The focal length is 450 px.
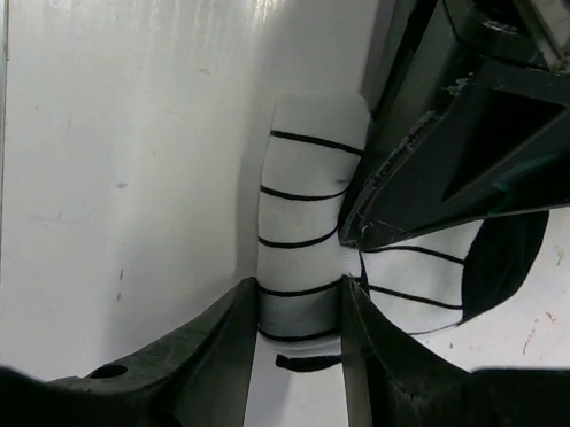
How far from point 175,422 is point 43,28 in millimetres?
109

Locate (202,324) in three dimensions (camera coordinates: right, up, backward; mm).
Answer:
(-19, -25, -104)

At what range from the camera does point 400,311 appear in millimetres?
158

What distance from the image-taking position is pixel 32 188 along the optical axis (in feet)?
0.44

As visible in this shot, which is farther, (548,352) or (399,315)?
(548,352)

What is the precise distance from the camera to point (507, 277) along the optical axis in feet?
0.52

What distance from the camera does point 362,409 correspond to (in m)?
0.08

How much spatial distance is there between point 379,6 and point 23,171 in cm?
11.8

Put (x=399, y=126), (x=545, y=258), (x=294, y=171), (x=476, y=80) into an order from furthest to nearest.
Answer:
(x=545, y=258)
(x=294, y=171)
(x=399, y=126)
(x=476, y=80)

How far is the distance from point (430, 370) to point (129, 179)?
10.4cm

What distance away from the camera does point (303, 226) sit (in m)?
0.13

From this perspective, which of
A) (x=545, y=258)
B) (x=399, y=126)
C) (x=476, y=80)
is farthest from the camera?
(x=545, y=258)

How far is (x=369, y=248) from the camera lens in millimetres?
140

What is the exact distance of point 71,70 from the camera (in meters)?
0.13

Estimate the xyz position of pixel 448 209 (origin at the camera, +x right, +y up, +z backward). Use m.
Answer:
(0.044, 0.001, -0.120)

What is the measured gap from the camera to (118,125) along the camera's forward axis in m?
0.14

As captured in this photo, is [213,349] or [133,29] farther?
[133,29]

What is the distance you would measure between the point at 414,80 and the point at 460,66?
0.065 ft

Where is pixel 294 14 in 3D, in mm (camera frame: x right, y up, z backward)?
(3, 60, -139)

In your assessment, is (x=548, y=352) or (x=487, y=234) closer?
(x=487, y=234)

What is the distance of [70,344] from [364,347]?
0.11 metres

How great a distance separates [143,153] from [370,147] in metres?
0.07

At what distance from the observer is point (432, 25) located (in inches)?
3.40
